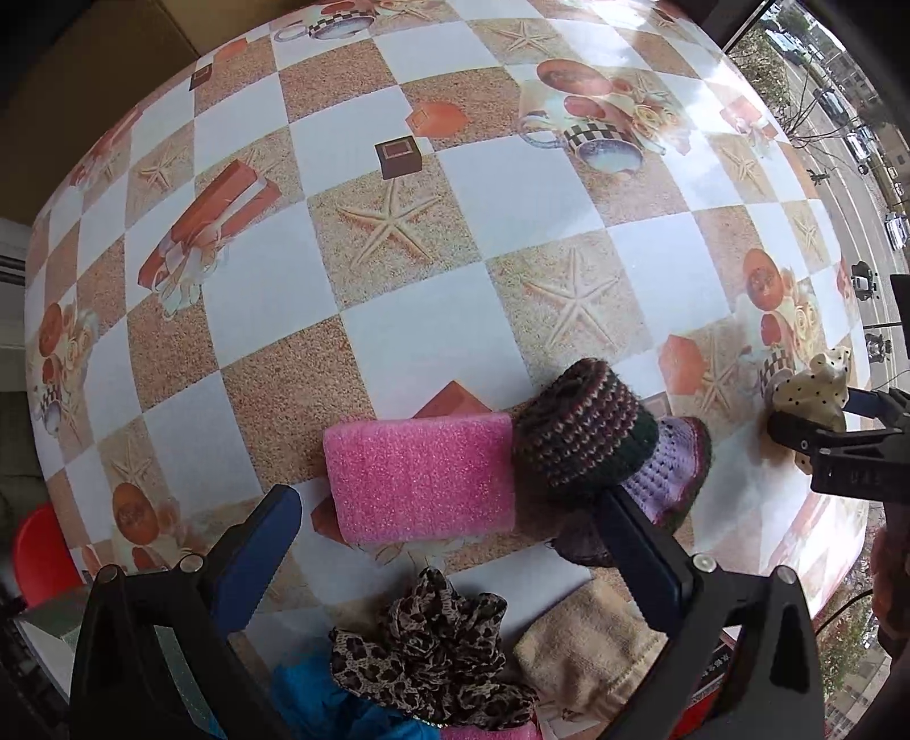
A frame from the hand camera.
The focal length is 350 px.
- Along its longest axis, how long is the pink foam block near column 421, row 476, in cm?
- 6.8 cm.
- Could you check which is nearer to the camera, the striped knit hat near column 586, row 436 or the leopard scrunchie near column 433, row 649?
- The striped knit hat.
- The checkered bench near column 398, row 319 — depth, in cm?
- 14.3 cm.
